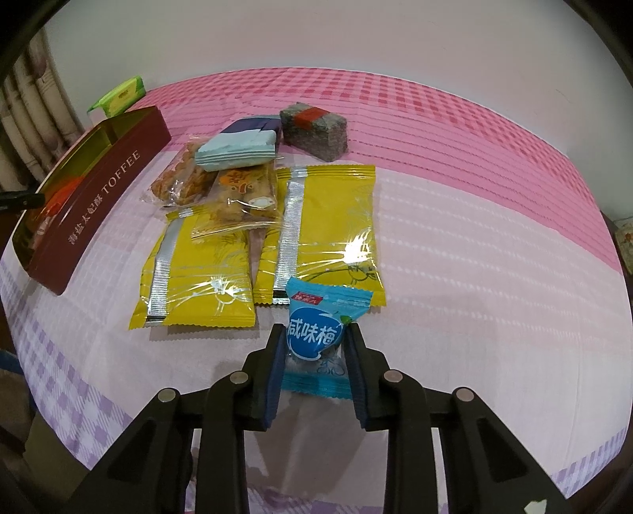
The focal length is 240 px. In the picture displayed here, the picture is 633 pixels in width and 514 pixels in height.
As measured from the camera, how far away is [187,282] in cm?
11.9

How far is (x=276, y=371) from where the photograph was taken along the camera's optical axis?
0.284ft

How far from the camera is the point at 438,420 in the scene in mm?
62

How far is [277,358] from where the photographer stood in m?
0.091

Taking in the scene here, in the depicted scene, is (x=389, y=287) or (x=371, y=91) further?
(x=371, y=91)

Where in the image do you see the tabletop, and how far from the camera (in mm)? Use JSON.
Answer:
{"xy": [475, 277], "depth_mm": 142}

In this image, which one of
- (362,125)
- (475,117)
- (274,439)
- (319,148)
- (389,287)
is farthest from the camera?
(475,117)

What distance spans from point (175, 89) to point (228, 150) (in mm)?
435

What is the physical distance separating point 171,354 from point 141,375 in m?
0.028

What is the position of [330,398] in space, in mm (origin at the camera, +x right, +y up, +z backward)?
(8, -66, -112)

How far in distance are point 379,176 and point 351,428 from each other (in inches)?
7.07

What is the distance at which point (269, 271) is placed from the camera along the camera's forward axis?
138 millimetres

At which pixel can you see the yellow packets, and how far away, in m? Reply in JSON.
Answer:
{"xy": [325, 233], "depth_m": 0.137}

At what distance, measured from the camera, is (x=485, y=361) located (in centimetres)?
11.6

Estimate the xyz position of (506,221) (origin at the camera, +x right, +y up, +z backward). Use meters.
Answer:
(0.173, 0.043, -0.167)

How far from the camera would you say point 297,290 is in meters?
0.118

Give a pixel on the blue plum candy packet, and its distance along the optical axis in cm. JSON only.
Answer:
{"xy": [323, 336], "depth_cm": 10.6}

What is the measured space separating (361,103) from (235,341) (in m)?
0.301

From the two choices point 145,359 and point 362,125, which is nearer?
point 145,359

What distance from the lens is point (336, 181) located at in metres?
0.150
